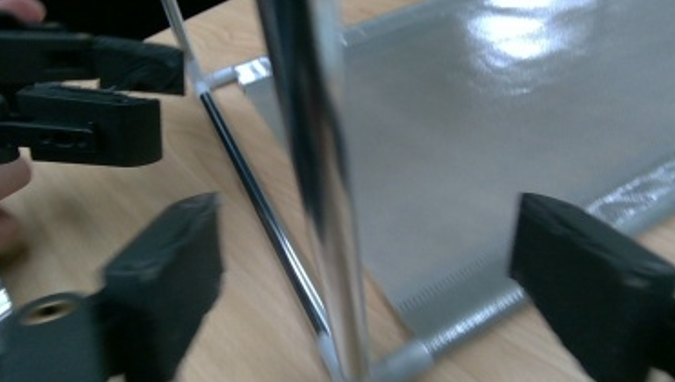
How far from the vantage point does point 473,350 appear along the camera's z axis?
15.0 centimetres

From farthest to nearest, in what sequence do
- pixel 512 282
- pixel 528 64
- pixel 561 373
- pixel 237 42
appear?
pixel 237 42, pixel 528 64, pixel 512 282, pixel 561 373

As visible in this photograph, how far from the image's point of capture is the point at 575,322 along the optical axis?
6.8 cm

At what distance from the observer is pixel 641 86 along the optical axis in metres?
0.248

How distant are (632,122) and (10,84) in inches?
12.36

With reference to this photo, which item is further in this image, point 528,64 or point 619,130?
point 528,64

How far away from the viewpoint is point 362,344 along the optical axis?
12.1 centimetres

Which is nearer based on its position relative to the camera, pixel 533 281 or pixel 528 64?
pixel 533 281

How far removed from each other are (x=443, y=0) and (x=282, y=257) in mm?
308

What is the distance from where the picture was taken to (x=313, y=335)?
162 mm

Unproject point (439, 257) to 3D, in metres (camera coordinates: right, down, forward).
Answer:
(0.047, 0.030, 0.181)

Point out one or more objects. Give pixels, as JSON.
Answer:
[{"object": "upright chrome post", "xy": [317, 186]}]

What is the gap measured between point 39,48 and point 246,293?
0.450 feet

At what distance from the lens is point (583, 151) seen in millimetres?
215

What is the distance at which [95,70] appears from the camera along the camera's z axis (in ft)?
0.589

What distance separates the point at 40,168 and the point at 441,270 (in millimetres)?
273

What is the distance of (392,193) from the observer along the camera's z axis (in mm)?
213

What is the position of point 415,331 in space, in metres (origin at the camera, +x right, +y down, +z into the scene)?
(0.031, 0.057, 0.158)
